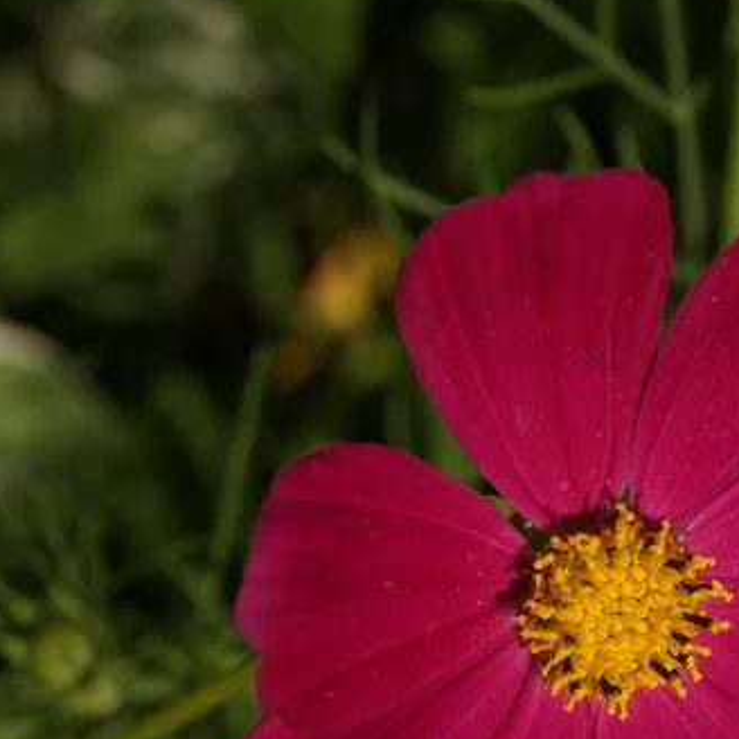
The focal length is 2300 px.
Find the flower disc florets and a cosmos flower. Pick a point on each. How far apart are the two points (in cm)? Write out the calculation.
Flower disc florets: at (618, 611), depth ≈ 18.5 cm
Cosmos flower: at (650, 618), depth ≈ 18.7 cm
Gap in the image plane ≈ 0.3 cm
Depth gap = 18.7 - 18.5 = 0.2 cm
Distance = sqrt(gap in the image plane^2 + depth gap^2) = sqrt(0.3^2 + 0.2^2) = 0.4 cm
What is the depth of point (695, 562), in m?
0.189
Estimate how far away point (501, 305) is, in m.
0.166
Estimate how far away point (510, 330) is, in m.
0.168
